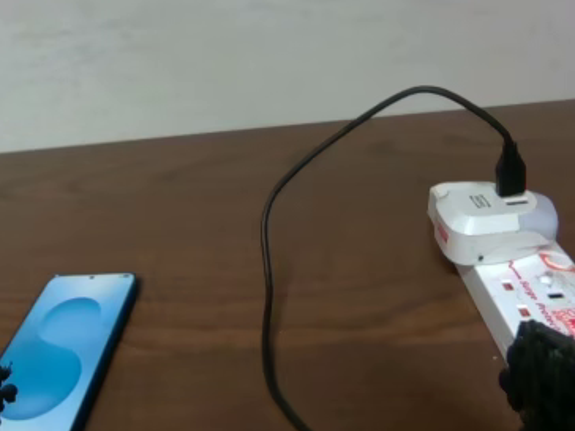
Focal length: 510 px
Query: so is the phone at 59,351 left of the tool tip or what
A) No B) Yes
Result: B) Yes
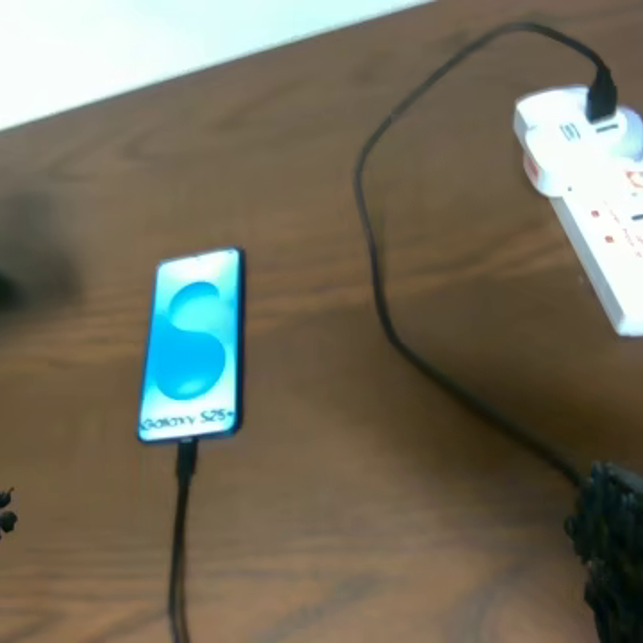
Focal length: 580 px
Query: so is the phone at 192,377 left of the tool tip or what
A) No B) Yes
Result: B) Yes
